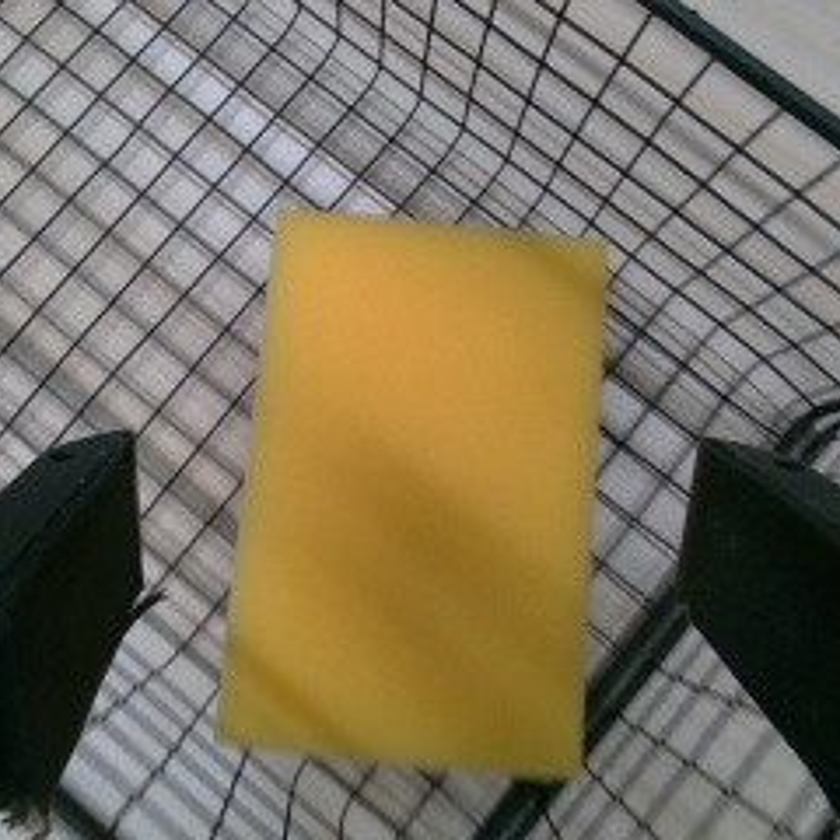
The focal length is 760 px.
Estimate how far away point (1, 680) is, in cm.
6.4
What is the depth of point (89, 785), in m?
0.175
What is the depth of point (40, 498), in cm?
7.8
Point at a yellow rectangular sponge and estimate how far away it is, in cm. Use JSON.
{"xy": [404, 652], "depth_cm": 14.5}
